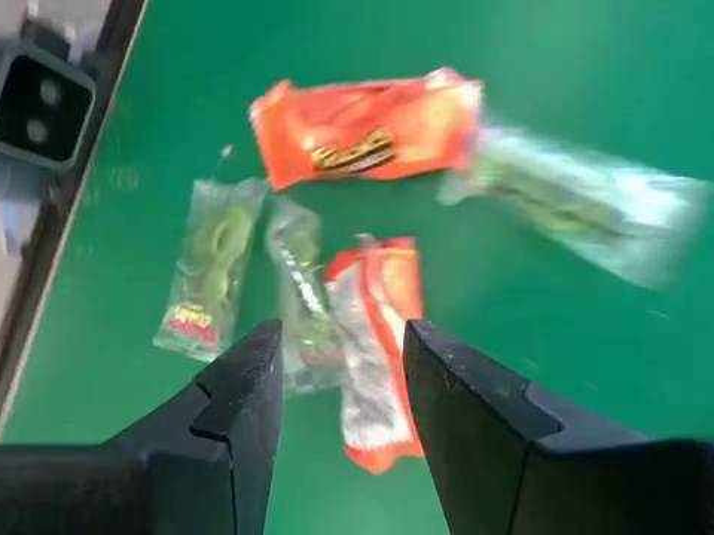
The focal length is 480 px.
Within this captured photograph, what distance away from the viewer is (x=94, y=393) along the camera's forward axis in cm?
20.9

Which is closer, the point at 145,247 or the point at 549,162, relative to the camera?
the point at 549,162

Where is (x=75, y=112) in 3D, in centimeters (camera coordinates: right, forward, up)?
(-12.8, 20.7, 7.1)

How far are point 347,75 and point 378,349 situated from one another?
109 millimetres

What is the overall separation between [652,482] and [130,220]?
21.6 cm

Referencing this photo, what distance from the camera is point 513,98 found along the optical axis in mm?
179

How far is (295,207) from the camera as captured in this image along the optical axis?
0.191 meters

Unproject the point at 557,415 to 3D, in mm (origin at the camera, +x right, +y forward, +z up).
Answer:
(27, 68, -20)

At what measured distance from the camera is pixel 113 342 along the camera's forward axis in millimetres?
209

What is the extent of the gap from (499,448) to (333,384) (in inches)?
4.53

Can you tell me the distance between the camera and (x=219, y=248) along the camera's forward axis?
0.196 metres

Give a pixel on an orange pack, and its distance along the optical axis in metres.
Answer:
(366, 133), 0.175 metres

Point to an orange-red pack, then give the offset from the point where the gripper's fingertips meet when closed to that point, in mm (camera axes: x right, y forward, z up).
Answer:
(375, 357), offset (7, 57, -13)

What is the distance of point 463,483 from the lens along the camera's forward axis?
8.0cm

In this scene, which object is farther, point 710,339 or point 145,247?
point 145,247

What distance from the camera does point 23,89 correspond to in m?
0.185

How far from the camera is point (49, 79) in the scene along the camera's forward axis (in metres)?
0.193

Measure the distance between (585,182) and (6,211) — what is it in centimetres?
26.4
